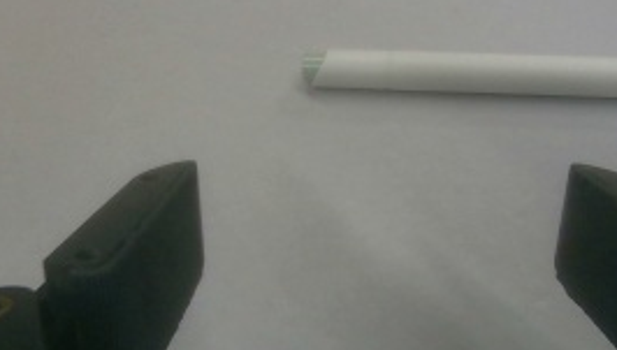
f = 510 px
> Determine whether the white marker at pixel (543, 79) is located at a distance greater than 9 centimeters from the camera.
yes
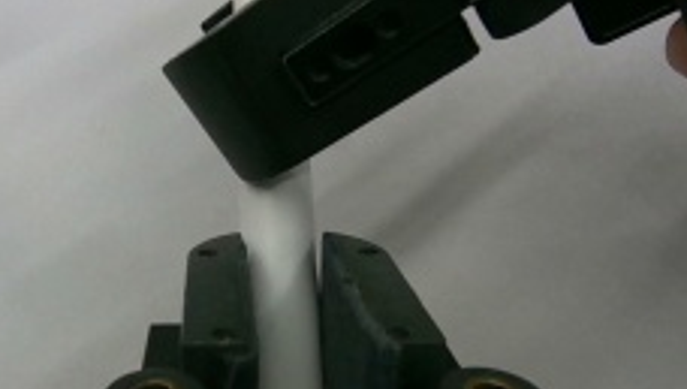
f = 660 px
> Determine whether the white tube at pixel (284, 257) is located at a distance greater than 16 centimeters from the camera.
no
